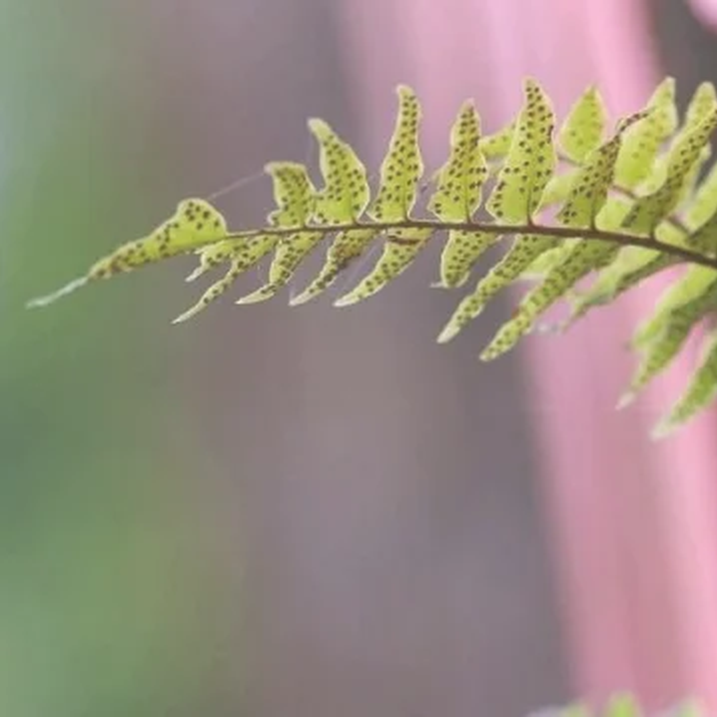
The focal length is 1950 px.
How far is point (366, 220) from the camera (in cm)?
30.5
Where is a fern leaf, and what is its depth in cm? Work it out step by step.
Position in the image: (574, 252)
Endpoints: (488, 360), (638, 114)
Size in the image = √((638 - 488)² + (360 - 114)²) = 288 px
Real size ≈ 4.8 cm
Distance from the camera = focal length × real size / size in the image = 1950 × 4.8 / 288 = 32.5 cm
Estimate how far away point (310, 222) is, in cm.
30.0
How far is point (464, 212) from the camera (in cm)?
30.7
